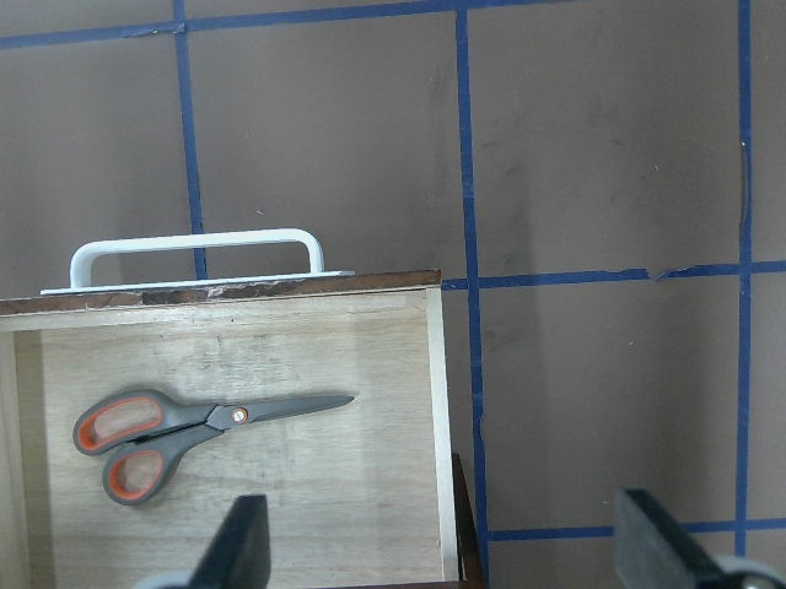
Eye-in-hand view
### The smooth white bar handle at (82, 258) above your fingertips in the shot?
yes

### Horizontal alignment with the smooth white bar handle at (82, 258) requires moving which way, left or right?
left

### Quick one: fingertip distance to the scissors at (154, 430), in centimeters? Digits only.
30.0

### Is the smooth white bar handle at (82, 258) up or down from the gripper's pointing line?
up

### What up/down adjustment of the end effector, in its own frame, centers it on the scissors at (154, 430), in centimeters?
down: 5.8

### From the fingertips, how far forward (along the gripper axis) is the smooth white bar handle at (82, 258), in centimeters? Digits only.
22.7

